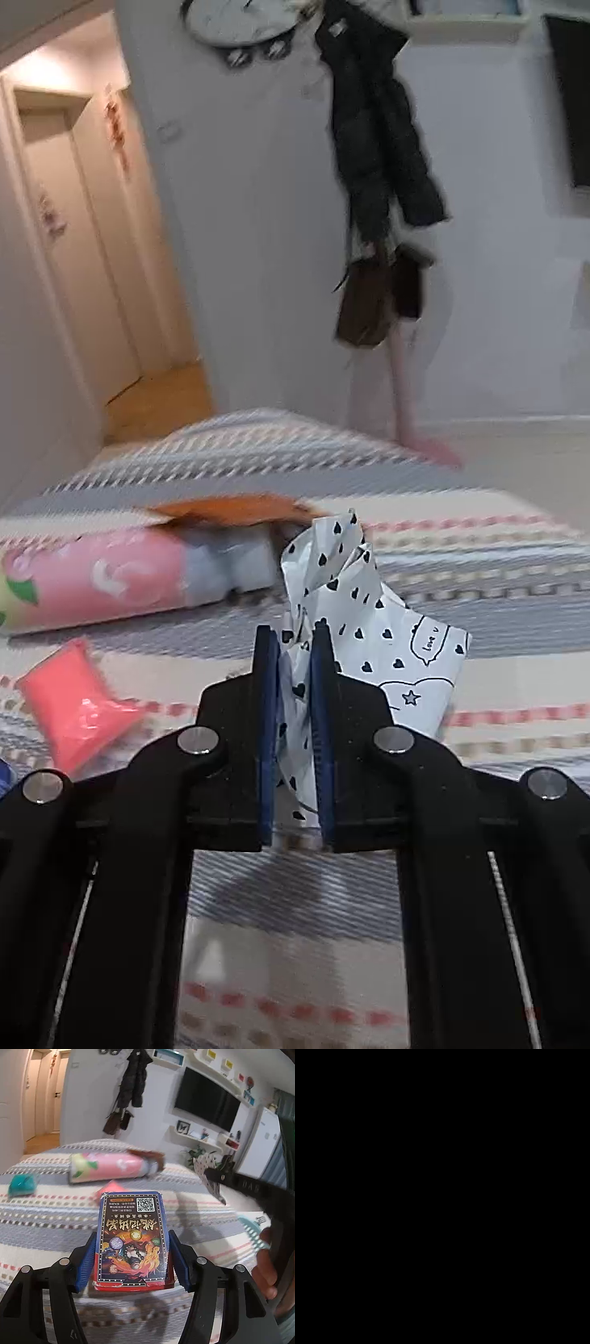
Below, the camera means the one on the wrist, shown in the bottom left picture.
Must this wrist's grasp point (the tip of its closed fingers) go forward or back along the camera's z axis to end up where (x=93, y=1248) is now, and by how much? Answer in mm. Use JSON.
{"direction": "back", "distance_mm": 37}

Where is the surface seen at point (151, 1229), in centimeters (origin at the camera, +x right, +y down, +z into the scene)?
(0.4, 2.6, 11.0)

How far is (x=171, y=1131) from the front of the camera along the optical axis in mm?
1728

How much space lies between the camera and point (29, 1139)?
1869mm

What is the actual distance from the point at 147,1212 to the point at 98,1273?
0.063 metres

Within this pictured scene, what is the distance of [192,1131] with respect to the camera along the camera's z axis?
1794 mm

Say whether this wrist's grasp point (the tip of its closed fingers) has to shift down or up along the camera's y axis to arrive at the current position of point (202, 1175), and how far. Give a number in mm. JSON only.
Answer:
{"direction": "up", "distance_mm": 70}

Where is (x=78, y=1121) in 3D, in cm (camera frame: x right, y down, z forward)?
(-80.2, -90.2, 134.4)

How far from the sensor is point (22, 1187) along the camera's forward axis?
158 mm

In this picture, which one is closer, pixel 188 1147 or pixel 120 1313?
pixel 120 1313

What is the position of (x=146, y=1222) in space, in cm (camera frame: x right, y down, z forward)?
(-0.1, 2.1, 11.4)

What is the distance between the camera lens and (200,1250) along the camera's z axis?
0.201 m

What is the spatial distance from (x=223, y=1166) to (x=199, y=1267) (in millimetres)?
2634

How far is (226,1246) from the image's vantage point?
22.4 cm

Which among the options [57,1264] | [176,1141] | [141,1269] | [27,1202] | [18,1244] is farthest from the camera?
[176,1141]

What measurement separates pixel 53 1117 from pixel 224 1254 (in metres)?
3.535

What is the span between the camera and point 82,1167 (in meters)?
0.201

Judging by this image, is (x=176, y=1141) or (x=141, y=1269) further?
(x=176, y=1141)

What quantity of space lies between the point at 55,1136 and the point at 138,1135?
1.838 metres

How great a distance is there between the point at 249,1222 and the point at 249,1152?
2.205 meters

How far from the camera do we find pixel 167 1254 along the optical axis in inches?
3.83

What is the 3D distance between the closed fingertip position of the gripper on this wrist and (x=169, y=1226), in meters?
0.104

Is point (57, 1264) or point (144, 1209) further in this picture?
point (144, 1209)

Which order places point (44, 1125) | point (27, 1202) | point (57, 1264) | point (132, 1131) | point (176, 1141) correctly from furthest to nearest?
point (44, 1125)
point (176, 1141)
point (132, 1131)
point (27, 1202)
point (57, 1264)

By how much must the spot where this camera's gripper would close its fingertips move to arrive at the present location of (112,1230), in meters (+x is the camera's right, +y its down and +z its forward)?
(-0.014, -0.011, -0.024)

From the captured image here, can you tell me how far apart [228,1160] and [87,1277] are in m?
2.727

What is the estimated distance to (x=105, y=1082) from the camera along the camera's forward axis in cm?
111.7
